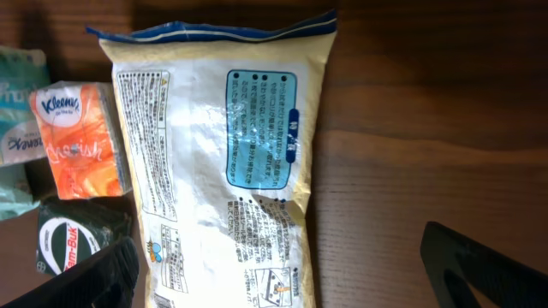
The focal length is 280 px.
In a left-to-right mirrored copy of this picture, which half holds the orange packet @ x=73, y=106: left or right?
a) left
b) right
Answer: b
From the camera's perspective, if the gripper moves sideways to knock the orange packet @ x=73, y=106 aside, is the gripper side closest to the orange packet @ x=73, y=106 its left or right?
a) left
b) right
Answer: a
